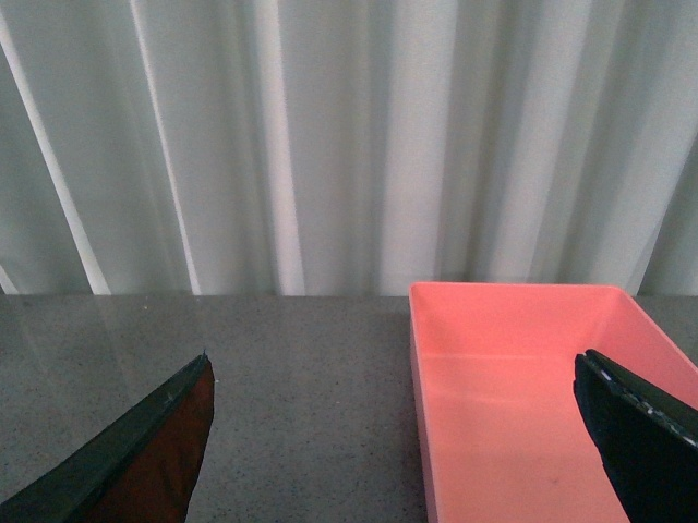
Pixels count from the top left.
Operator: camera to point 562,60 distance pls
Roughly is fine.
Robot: 0.50 m.
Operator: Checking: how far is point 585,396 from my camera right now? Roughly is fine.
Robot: 0.10 m.
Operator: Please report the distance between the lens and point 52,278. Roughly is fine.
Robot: 0.72 m.
